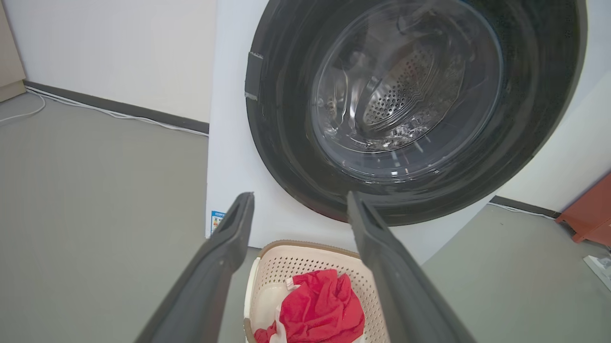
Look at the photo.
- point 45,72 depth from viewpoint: 0.936 metres.
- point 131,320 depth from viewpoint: 0.439 metres.
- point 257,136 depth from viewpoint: 0.400 metres.
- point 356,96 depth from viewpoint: 0.421 metres.
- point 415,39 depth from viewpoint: 0.356 metres.
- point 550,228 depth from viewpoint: 1.276 metres.
